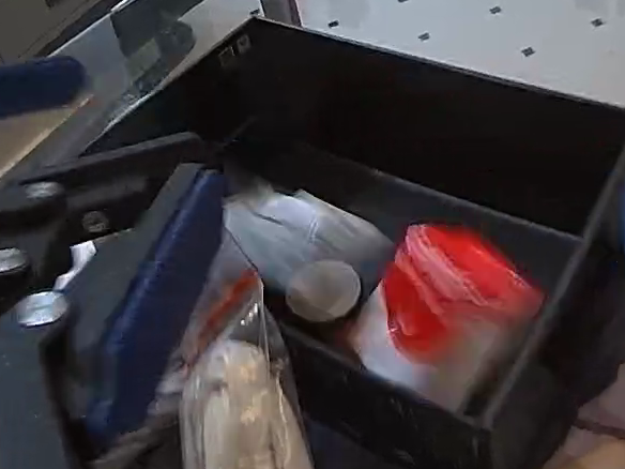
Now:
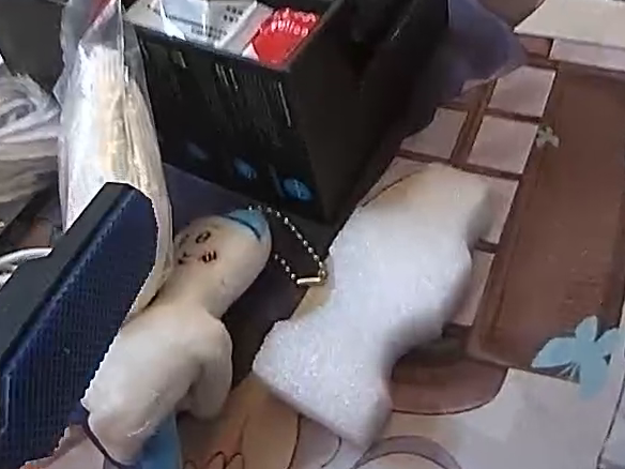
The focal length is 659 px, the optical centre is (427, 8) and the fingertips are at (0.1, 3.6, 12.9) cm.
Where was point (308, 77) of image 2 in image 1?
[507, 420]
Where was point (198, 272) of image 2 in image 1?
out of view
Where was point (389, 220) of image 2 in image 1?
out of view
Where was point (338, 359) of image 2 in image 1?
out of view
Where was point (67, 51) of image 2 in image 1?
[198, 348]
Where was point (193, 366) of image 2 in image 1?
out of view
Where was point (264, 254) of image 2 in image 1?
out of view
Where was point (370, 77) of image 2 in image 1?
[562, 369]
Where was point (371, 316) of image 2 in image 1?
out of view
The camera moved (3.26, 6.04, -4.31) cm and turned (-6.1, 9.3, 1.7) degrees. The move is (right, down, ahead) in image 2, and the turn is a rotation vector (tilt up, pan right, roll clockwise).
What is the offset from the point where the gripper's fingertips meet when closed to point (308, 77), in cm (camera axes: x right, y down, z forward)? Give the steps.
In image 1: (507, 420)
Lens distortion: too large to triangulate
Depth by eye ≈ 18.4 cm
Right of the camera = (x − centre x) × depth ÷ focal length = (308 − 427) × 18.4 ÷ 659 = -3.3 cm
Down from the camera = (y − centre y) × depth ÷ focal length = (77 − 8) × 18.4 ÷ 659 = 1.9 cm
From the fingertips = (right, down, depth) − fingertips = (-3.3, 1.9, 18.4) − (0.1, 3.6, 12.9) = (-3.4, -1.7, 5.5) cm
Between the fingers? no
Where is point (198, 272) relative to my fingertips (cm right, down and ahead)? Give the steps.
In image 1: out of view, so can't triangulate
Depth by eye ≈ 17.1 cm
Right of the camera ≈ -6.6 cm
Down from the camera ≈ 7.6 cm
From the fingertips = (right, down, depth) − fingertips = (-6.6, 7.6, 17.1) − (0.1, 3.6, 12.9) = (-6.7, 4.0, 4.2) cm
Between the fingers? no
